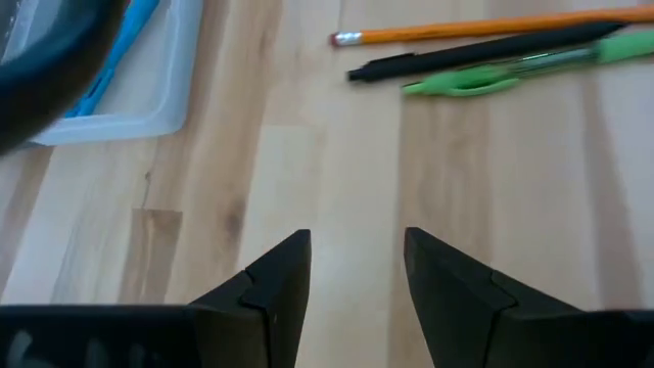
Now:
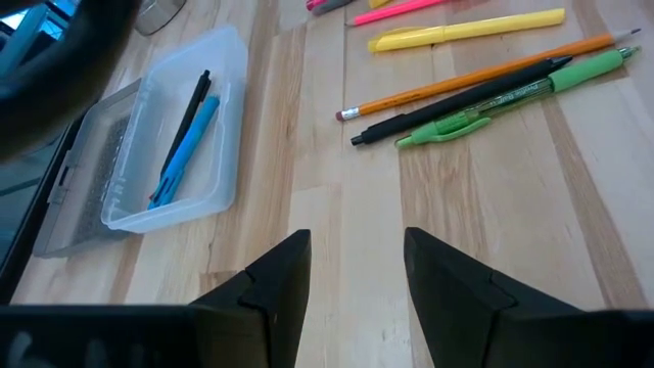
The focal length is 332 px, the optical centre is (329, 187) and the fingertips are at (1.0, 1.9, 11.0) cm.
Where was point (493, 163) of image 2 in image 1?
[512, 133]
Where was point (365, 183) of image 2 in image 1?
[357, 130]
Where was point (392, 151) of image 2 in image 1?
[396, 97]
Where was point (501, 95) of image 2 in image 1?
[538, 54]
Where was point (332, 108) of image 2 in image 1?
[324, 27]
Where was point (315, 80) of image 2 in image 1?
out of view
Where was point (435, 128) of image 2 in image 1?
[453, 79]
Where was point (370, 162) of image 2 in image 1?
[366, 105]
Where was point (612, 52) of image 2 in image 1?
out of view
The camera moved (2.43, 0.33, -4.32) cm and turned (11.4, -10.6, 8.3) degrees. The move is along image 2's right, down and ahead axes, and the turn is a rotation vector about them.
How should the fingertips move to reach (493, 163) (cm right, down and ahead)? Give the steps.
Match in image 1: (512, 133)
Lens distortion: small
Without the rotation = (512, 133) rotated by (-11.4, 10.6, -8.3) degrees = (590, 164)
Shift in x = 590 - 493 = 97 px
Pixels from centre = 590 - 329 = 261 px
Depth = (focal length * move right - pixels from centre * move ahead) / shift = (332 * 2.43 - 261 * (-4.32)) / 97 = (806.76 - (-1127.52)) / 97 = 1934.28 / 97 = 19.9 cm
Right of the camera = (x - centre x) * depth / focal length = (493 - 329) * 19.9 / 332 = 9.8 cm
Down from the camera = (y - centre y) * depth / focal length = (163 - 187) * 19.9 / 332 = -1.4 cm
From the fingertips = (right, down, depth) - fingertips = (9.8, -1.4, 19.9) - (1.0, 1.9, 11.0) = (8.8, -3.3, 8.9) cm
Between the fingers? no
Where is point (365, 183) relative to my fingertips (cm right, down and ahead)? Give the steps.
Match in image 1: (357, 130)
Lens distortion: small
Without the rotation = (357, 130) rotated by (-11.4, 10.6, -8.3) degrees = (416, 188)
Shift in x = 416 - 365 = 51 px
Pixels from centre = 416 - 329 = 87 px
Depth = (focal length * move right - pixels from centre * move ahead) / shift = (332 * 2.43 - 87 * (-4.32)) / 51 = (806.76 - (-375.84)) / 51 = 1182.6 / 51 = 23.2 cm
Right of the camera = (x - centre x) * depth / focal length = (365 - 329) * 23.2 / 332 = 2.5 cm
Down from the camera = (y - centre y) * depth / focal length = (183 - 187) * 23.2 / 332 = -0.3 cm
From the fingertips = (right, down, depth) - fingertips = (2.5, -0.3, 23.2) - (1.0, 1.9, 11.0) = (1.5, -2.2, 12.2) cm
Between the fingers? no
